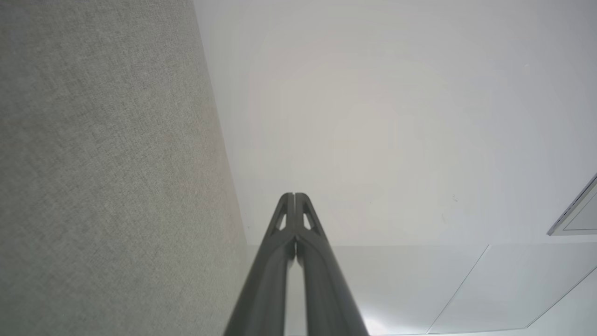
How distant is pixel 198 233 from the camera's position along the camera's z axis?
11.26 inches

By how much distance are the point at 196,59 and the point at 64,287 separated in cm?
27.2

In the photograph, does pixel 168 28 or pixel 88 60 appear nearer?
pixel 88 60

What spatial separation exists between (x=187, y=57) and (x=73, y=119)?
173 millimetres

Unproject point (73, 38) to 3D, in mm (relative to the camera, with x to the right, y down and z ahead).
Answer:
(-134, -73, 130)

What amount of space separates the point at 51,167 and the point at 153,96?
0.106 metres

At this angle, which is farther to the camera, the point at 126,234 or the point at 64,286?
the point at 126,234

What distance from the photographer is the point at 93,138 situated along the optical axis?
0.476 ft

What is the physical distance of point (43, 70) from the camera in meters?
0.113

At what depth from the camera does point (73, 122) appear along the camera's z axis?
5.15 inches

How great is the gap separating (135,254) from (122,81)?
0.135 m

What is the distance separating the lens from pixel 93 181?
145 mm

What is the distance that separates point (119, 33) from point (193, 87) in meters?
0.121

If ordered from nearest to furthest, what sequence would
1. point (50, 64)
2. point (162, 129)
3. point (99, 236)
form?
point (50, 64), point (99, 236), point (162, 129)

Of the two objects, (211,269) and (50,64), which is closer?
(50,64)

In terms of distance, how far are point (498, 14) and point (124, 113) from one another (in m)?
0.584

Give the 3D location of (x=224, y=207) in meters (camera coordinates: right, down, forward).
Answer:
(-0.126, 0.080, 0.393)

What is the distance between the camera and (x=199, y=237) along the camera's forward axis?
289 millimetres

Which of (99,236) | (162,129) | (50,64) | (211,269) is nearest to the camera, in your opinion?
(50,64)

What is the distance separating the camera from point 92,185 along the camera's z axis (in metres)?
0.144

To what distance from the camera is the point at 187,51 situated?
0.276 meters

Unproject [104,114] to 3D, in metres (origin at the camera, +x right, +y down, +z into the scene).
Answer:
(-0.132, -0.032, 0.152)

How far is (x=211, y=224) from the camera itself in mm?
334
